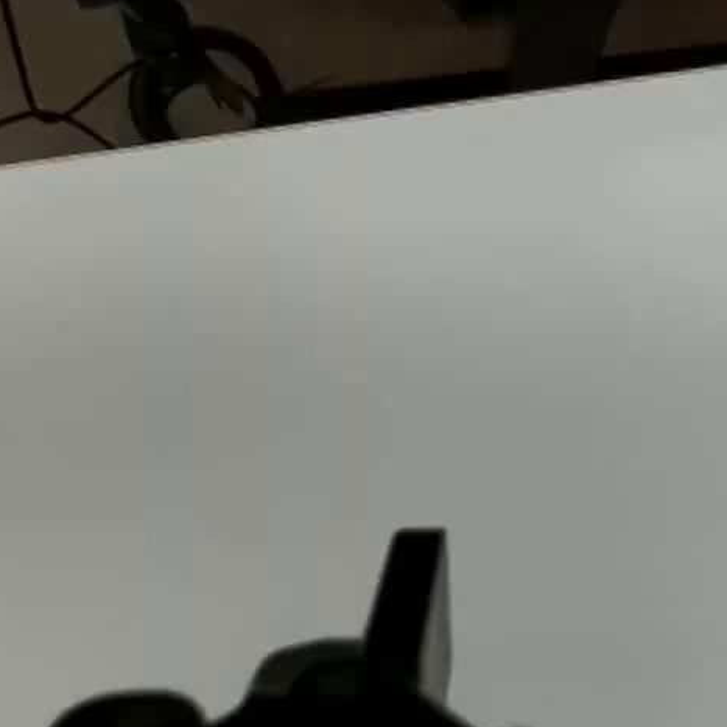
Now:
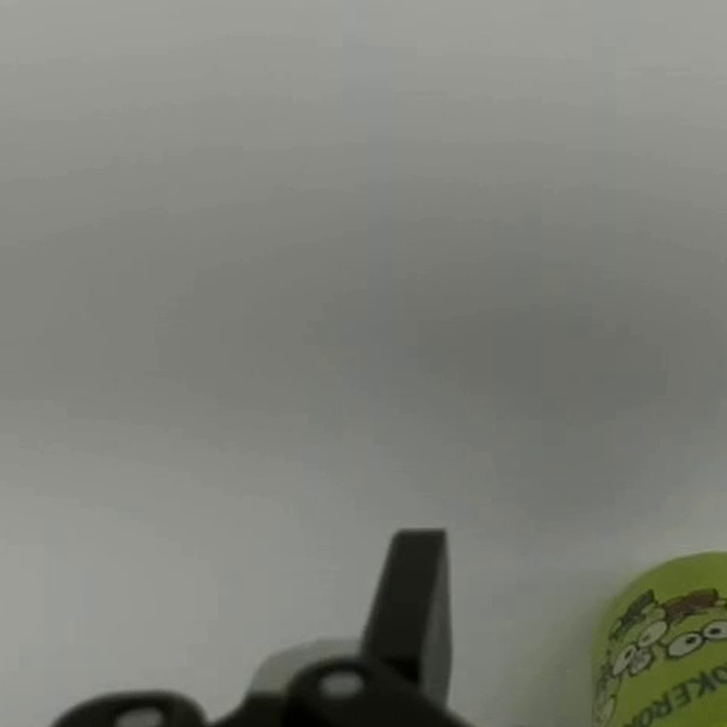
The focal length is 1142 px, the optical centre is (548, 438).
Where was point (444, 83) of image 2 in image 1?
[589, 701]
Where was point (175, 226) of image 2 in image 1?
out of view
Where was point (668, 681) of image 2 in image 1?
out of view
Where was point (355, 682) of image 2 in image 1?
on the gripper
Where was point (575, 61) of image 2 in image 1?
[656, 675]
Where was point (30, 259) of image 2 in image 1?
out of view
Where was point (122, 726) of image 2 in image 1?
on the gripper
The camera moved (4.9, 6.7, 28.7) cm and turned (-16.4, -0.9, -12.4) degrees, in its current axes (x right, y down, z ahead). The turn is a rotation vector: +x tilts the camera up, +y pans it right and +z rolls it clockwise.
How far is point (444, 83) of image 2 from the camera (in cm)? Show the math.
Same point in image 1: (589, 701)
Lens distortion: small
Corrected for the turn = (589, 701) rotated by (16.4, 0.9, 12.4) degrees = (585, 377)
Disparity in y = 377 - 83 = 294 px
Pixels from centre = 377 - 438 = -61 px
Depth = (focal length · move down - pixels from centre · move ahead) / disparity = (1142 · 6.7 - (-61) · 28.7) / 294 = (7651.4 - (-1750.7)) / 294 = 9402.1 / 294 = 32.0 cm
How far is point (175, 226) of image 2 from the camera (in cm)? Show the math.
Same point in image 1: out of view, so can't triangulate
Depth by eye ≈ 33.0 cm
